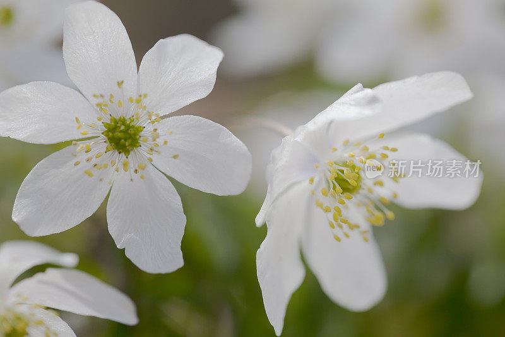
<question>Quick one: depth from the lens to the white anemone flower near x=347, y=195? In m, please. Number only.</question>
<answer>0.117</answer>
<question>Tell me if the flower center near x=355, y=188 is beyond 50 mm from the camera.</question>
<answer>yes</answer>
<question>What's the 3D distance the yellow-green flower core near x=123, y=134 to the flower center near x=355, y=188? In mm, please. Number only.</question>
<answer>34</answer>
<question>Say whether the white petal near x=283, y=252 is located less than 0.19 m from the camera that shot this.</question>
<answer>yes</answer>
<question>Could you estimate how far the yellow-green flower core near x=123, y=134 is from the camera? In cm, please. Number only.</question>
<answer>11.3</answer>
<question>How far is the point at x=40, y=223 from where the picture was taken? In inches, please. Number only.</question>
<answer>4.2</answer>
